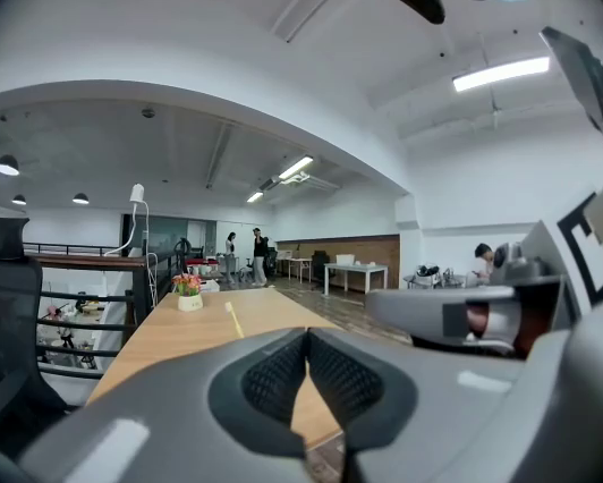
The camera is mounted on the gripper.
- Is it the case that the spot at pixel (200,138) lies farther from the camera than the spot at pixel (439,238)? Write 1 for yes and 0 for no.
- 1
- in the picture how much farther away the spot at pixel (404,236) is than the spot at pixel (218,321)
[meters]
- about 2.35 m
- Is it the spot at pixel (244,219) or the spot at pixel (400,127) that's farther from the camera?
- the spot at pixel (244,219)
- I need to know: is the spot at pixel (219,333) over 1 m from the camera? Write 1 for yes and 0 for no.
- 0
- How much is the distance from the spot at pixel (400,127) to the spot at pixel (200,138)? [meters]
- about 4.14 m
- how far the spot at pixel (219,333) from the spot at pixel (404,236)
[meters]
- about 3.41 m
